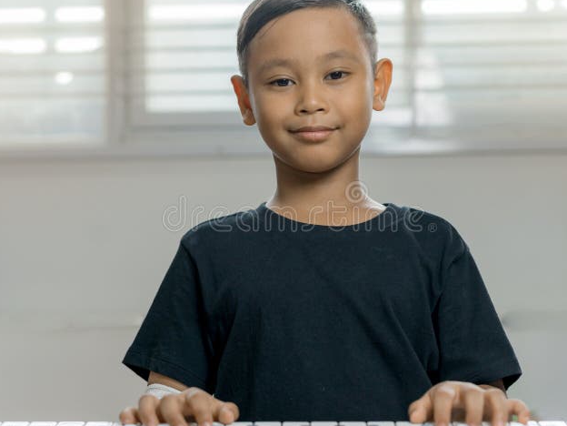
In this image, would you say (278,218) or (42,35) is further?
(42,35)

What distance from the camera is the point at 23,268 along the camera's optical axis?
7.03 feet

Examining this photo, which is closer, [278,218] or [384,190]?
[278,218]

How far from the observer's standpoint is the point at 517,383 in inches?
77.1

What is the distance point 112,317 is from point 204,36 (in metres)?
0.72

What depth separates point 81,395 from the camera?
2047 millimetres

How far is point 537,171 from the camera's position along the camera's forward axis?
80.6 inches

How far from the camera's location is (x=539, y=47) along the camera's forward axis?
2048 millimetres

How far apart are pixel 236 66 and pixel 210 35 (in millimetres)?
102

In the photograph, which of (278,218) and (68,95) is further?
(68,95)

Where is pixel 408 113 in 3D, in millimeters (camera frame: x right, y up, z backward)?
(306, 244, -2076)

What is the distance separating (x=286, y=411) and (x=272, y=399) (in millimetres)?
22

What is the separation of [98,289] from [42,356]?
204 millimetres

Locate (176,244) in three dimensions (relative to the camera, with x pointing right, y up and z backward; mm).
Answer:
(-263, -77, -2104)

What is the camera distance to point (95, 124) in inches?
83.6

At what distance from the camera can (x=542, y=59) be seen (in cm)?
204

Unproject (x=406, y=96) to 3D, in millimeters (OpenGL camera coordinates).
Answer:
(303, 288, -2090)

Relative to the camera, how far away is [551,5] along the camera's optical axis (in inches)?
80.2

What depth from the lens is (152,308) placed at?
1083 mm

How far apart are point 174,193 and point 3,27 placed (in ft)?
1.98

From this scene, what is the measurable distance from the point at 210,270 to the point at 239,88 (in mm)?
262
